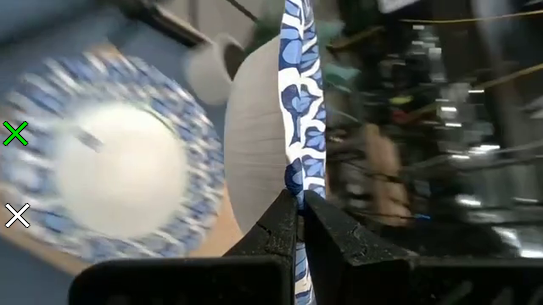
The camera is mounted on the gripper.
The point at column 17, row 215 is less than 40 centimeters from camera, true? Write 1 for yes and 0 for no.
1
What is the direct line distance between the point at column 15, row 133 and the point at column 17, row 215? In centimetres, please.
6.2
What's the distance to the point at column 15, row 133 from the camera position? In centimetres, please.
20.1
